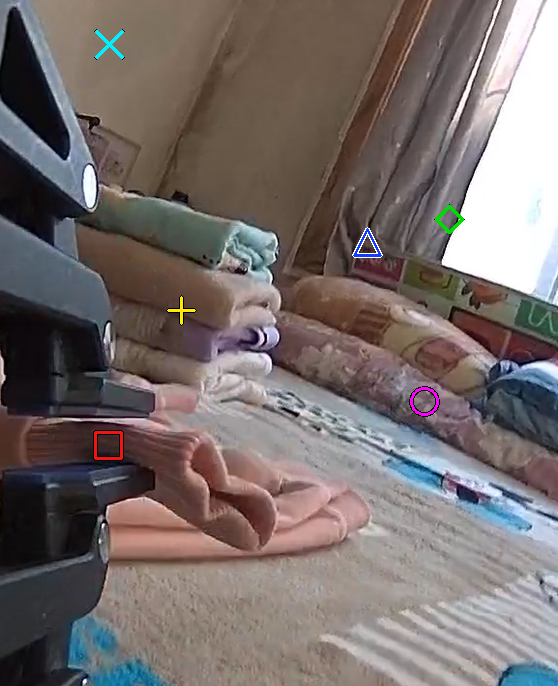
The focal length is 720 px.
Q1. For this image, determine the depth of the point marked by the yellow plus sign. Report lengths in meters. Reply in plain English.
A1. Measured from the camera, the point marked by the yellow plus sign is 0.69 meters away.

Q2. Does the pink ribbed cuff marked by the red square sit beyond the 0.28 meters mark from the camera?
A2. nope

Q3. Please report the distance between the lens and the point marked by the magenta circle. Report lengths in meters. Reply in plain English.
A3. The depth of the point marked by the magenta circle is 1.46 meters.

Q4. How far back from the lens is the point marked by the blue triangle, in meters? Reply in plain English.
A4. The point marked by the blue triangle sits 2.12 meters from the camera.

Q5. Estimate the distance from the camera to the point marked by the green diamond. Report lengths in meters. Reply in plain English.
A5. The point marked by the green diamond sits 2.03 meters from the camera.

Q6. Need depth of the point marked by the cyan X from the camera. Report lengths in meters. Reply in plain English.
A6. The depth of the point marked by the cyan X is 2.37 meters.

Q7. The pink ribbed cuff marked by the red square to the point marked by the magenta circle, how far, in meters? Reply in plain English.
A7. The actual distance between the pink ribbed cuff marked by the red square and the point marked by the magenta circle is close to 1.38 meters.

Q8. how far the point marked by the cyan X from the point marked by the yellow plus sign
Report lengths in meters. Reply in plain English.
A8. The real-world distance between the point marked by the cyan X and the point marked by the yellow plus sign is approximately 2.04 meters.

